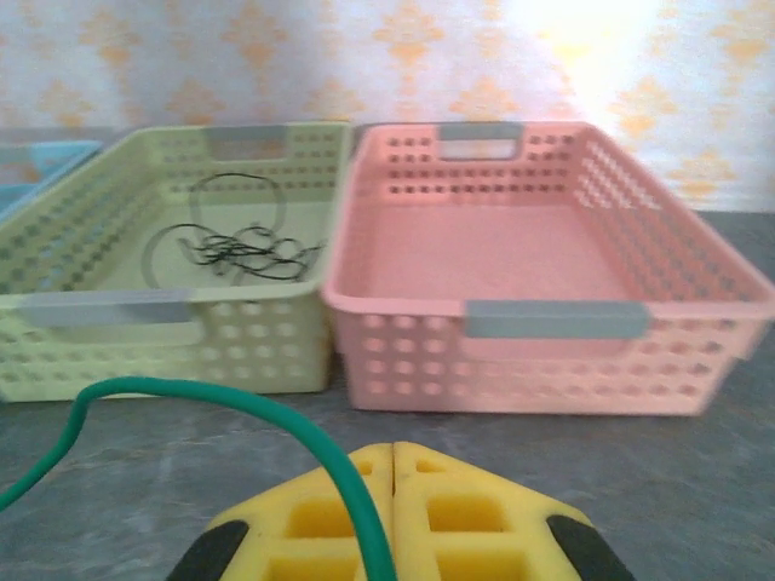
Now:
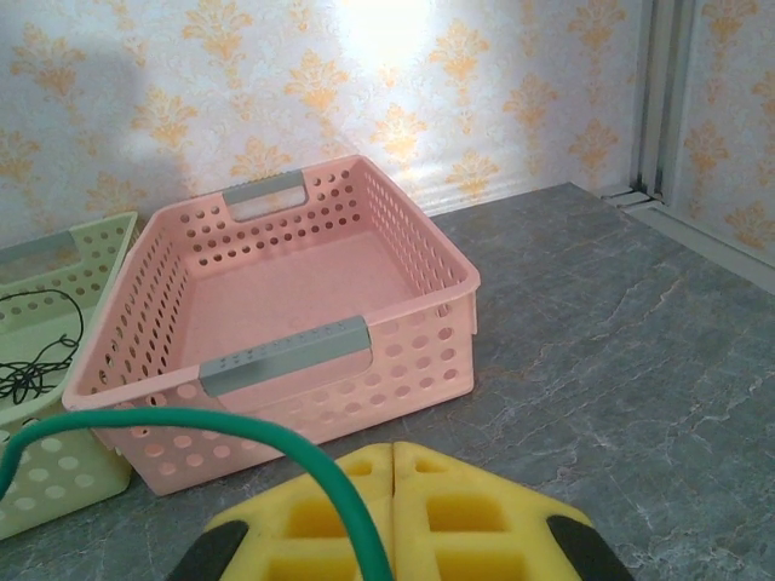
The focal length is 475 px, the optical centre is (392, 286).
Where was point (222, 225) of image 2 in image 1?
[424, 159]
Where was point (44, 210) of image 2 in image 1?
[268, 99]
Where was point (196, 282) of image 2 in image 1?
[382, 207]
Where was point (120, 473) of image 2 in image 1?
[323, 375]
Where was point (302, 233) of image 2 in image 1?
[498, 188]
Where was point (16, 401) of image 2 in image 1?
[217, 272]
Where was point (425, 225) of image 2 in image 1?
[694, 223]
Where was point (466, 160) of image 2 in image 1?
[701, 158]
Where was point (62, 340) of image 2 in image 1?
[256, 227]
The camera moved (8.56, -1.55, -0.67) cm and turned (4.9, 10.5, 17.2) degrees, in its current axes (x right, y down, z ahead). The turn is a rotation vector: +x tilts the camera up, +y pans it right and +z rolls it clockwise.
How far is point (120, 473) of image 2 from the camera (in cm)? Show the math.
In image 1: (323, 375)
Lens distortion: small
With the camera's turn undone = (323, 375) rotated by (-4.9, -10.5, -17.2) degrees = (268, 453)
Shift in x = 268 − 120 = 148 px
Pixels from centre = 268 − 392 = -124 px
Depth = (focal length × move right − pixels from centre × move ahead) ÷ shift = (475 × 8.56 − (-124) × (-0.67)) ÷ 148 = (4066 − 83.08) ÷ 148 = 3982.92 ÷ 148 = 26.9 cm
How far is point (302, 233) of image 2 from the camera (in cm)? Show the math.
In image 1: (498, 188)
Lens distortion: small
With the camera's turn undone = (498, 188) rotated by (-4.9, -10.5, -17.2) degrees = (383, 217)
Shift in x = 383 − 302 = 81 px
Pixels from centre = 383 − 392 = -9 px
Depth = (focal length × move right − pixels from centre × move ahead) ÷ shift = (475 × 8.56 − (-9) × (-0.67)) ÷ 81 = (4066 − 6.03) ÷ 81 = 4059.97 ÷ 81 = 50.1 cm
